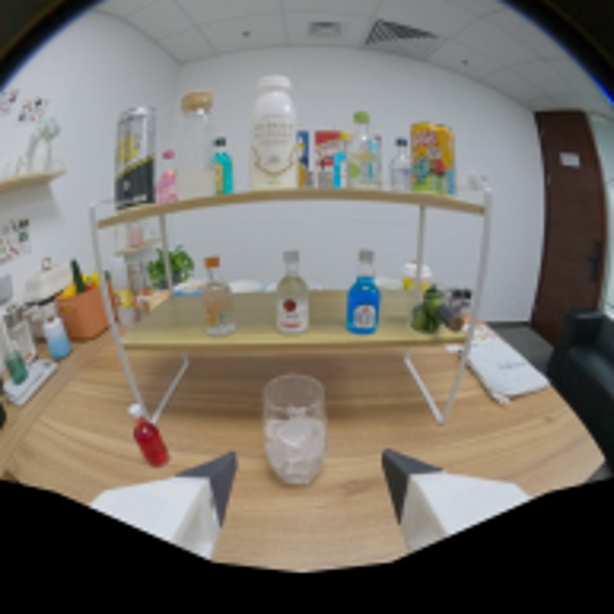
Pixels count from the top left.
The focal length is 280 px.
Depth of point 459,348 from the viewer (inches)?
23.8 in
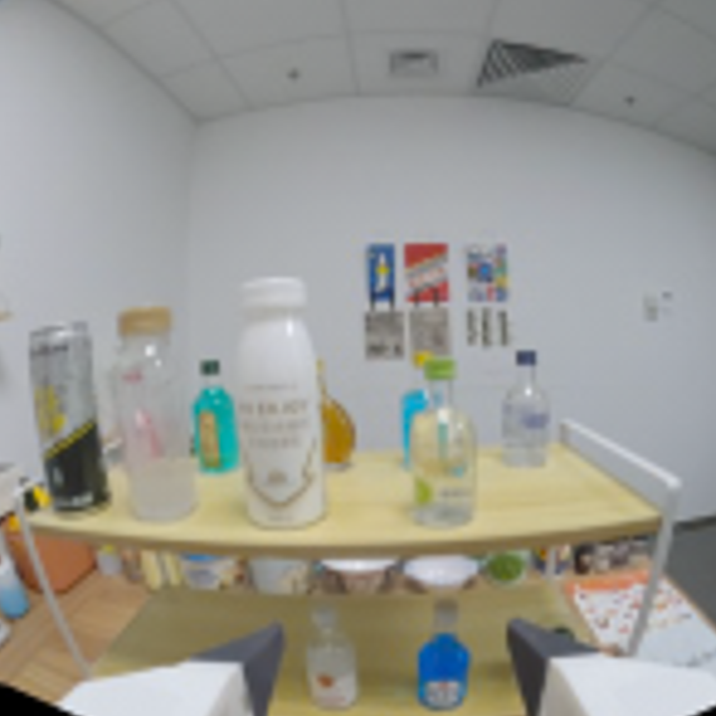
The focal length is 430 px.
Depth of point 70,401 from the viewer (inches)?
10.1 in
